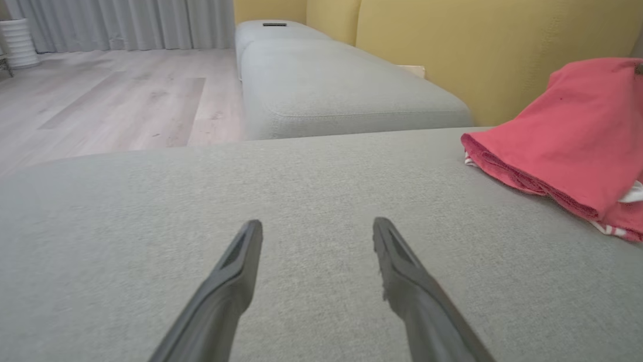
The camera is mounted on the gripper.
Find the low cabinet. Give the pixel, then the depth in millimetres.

not in this picture

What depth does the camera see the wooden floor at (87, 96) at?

1728 mm

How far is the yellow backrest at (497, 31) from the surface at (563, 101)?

493 mm

